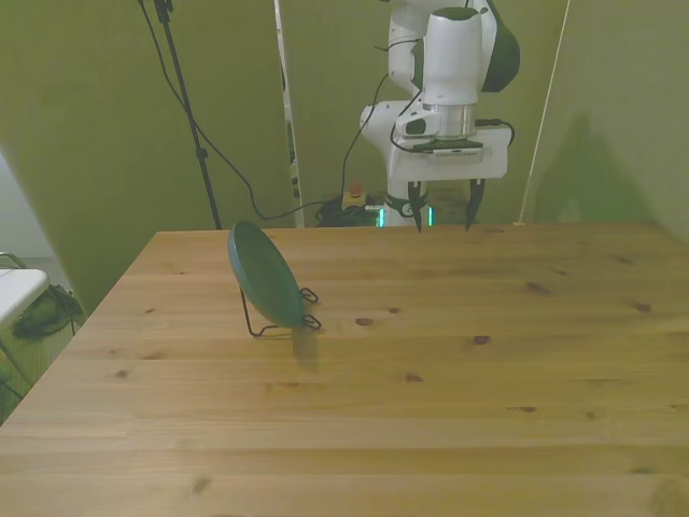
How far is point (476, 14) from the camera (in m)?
0.596
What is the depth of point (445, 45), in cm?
60.0
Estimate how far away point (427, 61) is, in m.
0.629
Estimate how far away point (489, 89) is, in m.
0.719
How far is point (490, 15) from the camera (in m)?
0.726
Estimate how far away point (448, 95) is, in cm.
63.0
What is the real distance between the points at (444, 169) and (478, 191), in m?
0.076
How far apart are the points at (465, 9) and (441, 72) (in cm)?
9.5
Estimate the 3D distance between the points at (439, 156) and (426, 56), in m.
0.153
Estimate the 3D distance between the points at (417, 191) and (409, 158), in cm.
6.0
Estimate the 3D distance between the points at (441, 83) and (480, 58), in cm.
6.5
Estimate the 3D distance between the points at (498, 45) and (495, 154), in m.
0.171
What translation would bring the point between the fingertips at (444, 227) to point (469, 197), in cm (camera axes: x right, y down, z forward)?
3.6, -5.0, -4.0
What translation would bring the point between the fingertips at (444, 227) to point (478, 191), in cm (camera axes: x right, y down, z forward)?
4.8, -6.0, -4.6
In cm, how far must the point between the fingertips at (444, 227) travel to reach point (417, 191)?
9.3
